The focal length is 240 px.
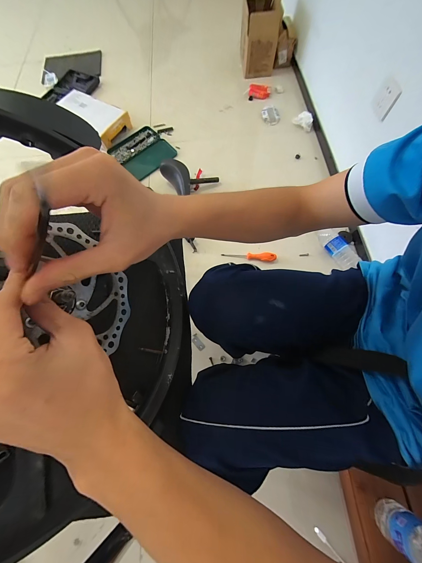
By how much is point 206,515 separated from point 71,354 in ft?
0.457

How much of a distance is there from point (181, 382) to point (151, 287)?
6.15 inches

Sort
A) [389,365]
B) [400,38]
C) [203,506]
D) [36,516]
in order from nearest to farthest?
[203,506], [36,516], [389,365], [400,38]

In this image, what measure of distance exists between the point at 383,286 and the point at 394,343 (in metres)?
0.100

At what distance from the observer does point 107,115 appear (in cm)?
114.9

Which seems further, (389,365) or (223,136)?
(223,136)

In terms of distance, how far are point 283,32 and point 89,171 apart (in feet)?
5.291

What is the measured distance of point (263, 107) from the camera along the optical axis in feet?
3.750

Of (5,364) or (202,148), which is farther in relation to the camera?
(202,148)

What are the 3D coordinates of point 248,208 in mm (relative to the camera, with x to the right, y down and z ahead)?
(44, -87, 273)

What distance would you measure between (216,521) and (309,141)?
1.289 meters

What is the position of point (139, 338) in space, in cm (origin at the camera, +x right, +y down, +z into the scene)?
(-11.5, 8.9, 37.9)

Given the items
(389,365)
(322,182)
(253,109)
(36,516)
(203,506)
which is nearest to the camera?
(203,506)

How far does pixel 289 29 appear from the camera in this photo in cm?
114.8

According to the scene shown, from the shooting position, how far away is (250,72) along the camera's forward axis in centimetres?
119.0

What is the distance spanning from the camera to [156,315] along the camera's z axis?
39.6cm

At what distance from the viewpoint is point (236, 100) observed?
46.29 inches

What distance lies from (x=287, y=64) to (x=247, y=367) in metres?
1.637

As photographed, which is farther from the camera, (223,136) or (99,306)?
(223,136)

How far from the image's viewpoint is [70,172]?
12.9 centimetres

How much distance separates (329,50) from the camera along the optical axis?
67.0cm

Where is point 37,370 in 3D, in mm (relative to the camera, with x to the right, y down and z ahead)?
(-92, 47, 125)

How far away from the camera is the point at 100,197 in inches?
5.54
